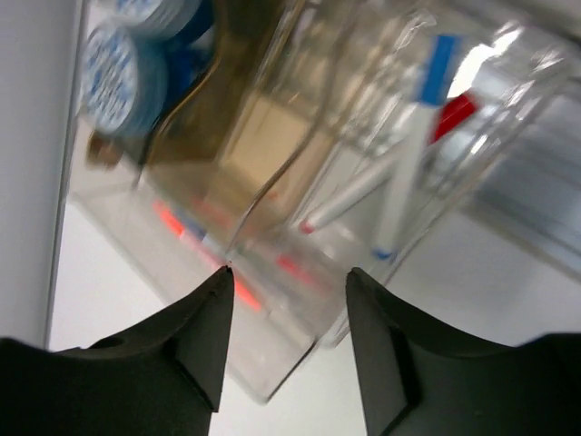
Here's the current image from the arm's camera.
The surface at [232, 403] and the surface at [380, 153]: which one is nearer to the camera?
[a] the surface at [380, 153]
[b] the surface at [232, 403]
a
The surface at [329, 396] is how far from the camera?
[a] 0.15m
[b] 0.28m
b
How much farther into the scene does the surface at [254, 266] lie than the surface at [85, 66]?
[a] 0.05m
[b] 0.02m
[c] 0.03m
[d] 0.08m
a
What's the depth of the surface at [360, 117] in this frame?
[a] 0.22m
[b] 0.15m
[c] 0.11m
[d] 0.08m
a
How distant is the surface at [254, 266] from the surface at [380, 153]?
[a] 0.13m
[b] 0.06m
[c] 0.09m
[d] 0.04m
a
